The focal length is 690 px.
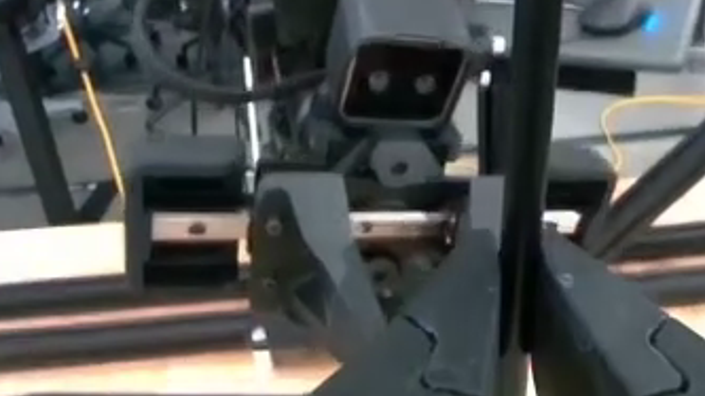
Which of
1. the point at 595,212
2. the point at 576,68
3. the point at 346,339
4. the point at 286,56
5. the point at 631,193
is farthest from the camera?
the point at 576,68

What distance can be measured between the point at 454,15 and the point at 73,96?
2.95 m

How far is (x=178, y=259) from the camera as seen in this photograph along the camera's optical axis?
0.838 ft

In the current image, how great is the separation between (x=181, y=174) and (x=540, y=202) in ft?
0.54

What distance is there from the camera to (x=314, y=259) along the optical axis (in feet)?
0.76

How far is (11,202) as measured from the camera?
2535 millimetres

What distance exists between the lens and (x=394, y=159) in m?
0.26

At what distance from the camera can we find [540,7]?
0.08 metres

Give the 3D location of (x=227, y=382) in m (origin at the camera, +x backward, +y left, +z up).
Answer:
(-0.455, 0.076, -0.115)

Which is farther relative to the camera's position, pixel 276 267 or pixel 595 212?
pixel 595 212

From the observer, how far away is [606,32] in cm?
78.2

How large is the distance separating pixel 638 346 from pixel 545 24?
0.04 m

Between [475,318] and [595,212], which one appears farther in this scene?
[595,212]

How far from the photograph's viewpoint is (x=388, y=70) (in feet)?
0.81

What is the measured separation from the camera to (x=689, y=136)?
415mm

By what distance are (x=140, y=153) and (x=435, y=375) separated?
194 millimetres

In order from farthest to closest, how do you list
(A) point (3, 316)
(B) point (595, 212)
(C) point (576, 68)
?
(C) point (576, 68), (A) point (3, 316), (B) point (595, 212)

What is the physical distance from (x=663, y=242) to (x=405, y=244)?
0.31m

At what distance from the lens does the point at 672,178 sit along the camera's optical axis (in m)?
0.42

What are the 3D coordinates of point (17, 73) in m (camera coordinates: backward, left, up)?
(-1.955, 0.894, 0.342)

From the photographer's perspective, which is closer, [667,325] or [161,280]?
[667,325]

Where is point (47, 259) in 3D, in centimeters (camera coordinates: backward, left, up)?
(-59.9, 24.4, -4.8)
